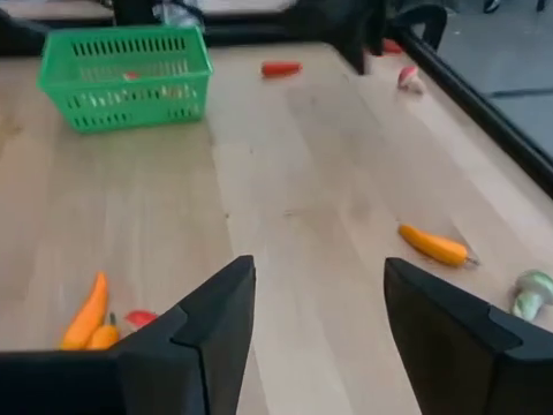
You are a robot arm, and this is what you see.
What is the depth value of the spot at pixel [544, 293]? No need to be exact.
It's 25 centimeters away.

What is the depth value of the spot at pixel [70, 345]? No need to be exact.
It's 22 centimeters away.

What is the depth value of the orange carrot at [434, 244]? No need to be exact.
It's 28 centimeters away.

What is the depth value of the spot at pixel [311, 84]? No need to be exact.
It's 46 centimeters away.

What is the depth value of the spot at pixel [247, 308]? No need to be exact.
It's 9 centimeters away.

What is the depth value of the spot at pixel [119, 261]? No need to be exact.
It's 27 centimeters away.

